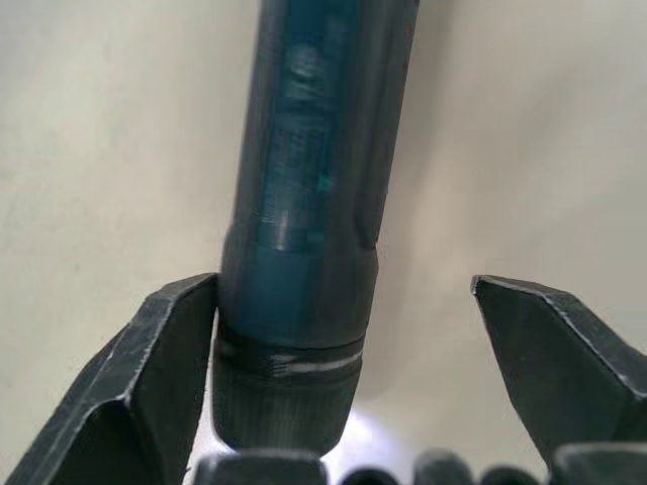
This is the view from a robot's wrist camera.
Which sits closer to the camera, pixel 361,310 or pixel 130,18, in this frame?
[1] pixel 361,310
[2] pixel 130,18
=> [1] pixel 361,310
depth check: pixel 236,426 beyond pixel 119,218?
[1] Yes
[2] No
=> [2] No
What's the camera depth reading for pixel 516,35?
[1] 4 inches
[2] 7 inches
=> [1] 4 inches
Quick one: depth of pixel 379,39?
[1] 3 inches
[2] 2 inches
=> [1] 3 inches
